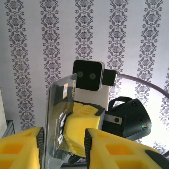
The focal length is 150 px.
> What is the depth gap between the gripper fingertips and the thin dark glossy card at (57, 121), along the approach direction only?
1.3cm
> Compute the lateral displacement of the thin dark glossy card at (57, 121) from the center of the fingertips.
0.5cm left
